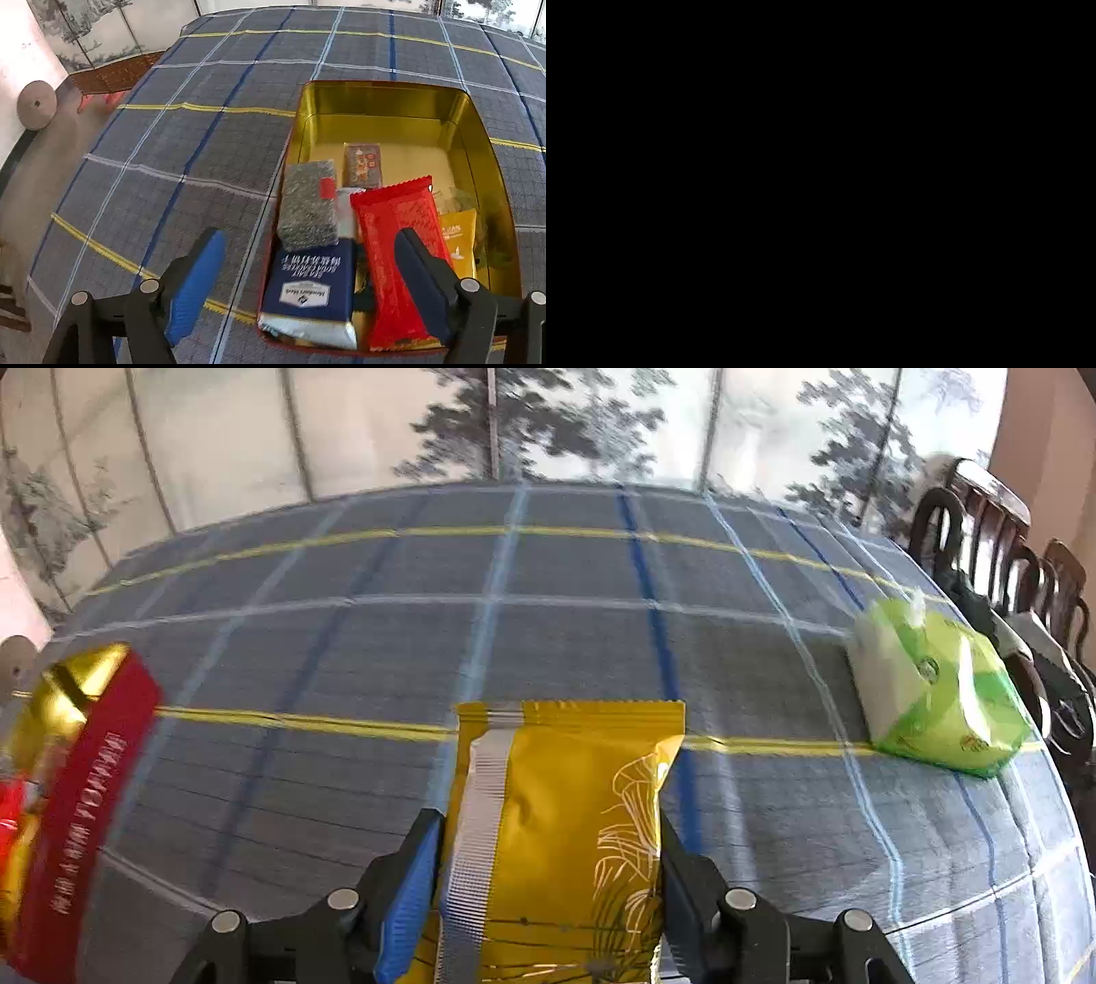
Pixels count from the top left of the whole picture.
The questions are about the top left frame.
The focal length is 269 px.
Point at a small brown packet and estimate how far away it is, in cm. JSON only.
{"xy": [363, 164], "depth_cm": 22.7}
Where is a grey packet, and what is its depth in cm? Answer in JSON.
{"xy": [308, 204], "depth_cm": 16.7}
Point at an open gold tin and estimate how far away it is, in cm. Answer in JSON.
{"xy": [380, 108], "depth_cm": 27.8}
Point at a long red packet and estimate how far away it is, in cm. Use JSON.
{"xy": [384, 252], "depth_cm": 15.5}
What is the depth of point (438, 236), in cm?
15.0
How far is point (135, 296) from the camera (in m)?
0.061
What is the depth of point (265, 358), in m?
0.159
